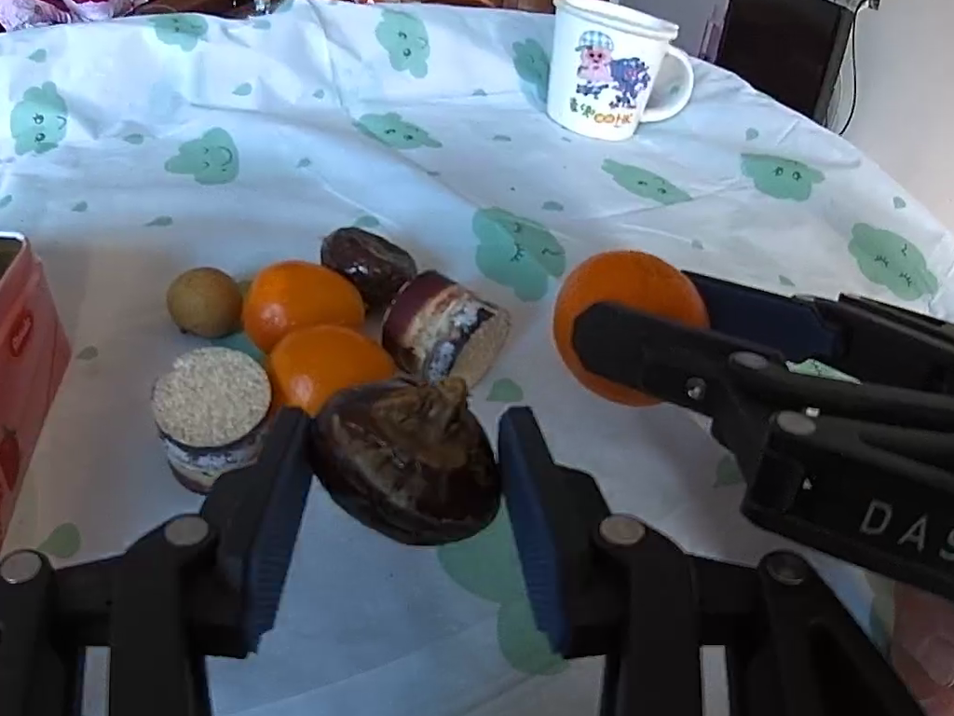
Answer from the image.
Tell me if the dark brown wrinkled fruit at (x=402, y=455) would slide into a 1.9 in opening without touching the sides. (Y/N)
Y
Can you tell me whether the small tan fruit at (x=206, y=299) or the dark brown wrinkled fruit at (x=402, y=455) is closer to the camera?
the dark brown wrinkled fruit
